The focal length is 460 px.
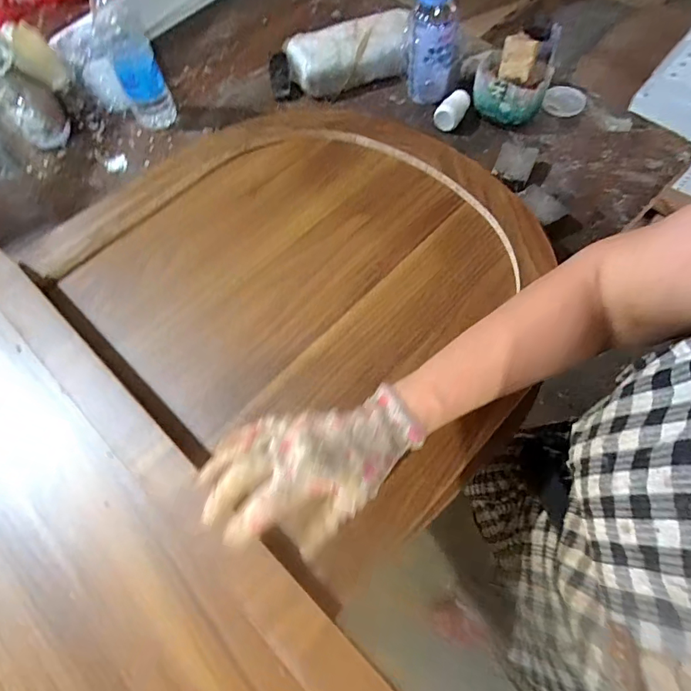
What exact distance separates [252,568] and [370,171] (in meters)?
0.492

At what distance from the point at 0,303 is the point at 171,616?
37.8 centimetres

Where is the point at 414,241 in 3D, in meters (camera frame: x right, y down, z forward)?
(0.083, -0.122, 0.553)

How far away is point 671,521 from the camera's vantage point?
0.209 m

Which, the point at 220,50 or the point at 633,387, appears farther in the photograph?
the point at 220,50

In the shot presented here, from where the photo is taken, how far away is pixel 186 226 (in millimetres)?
586

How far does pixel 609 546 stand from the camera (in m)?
0.251

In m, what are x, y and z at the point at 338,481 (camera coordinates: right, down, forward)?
(-0.005, 0.102, 0.333)

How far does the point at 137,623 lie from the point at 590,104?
2.882 feet

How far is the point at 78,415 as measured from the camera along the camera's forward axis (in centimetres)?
43.3

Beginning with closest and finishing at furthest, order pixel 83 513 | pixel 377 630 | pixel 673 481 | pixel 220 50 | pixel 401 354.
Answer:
pixel 673 481 → pixel 83 513 → pixel 401 354 → pixel 220 50 → pixel 377 630

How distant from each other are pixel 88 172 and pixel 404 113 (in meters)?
0.518

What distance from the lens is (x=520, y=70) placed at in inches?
26.71

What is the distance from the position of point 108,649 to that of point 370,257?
0.449 m

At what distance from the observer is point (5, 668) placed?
0.345 metres

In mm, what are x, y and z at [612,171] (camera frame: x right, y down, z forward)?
(379, -245, 658)

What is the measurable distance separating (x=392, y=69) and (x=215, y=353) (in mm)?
582

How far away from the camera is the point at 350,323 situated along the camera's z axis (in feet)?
1.651

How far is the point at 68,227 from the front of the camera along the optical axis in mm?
619

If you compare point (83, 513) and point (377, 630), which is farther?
point (377, 630)

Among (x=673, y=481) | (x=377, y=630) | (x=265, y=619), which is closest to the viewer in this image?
(x=673, y=481)

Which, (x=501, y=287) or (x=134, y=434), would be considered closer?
(x=134, y=434)

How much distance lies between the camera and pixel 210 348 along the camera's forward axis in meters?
0.513
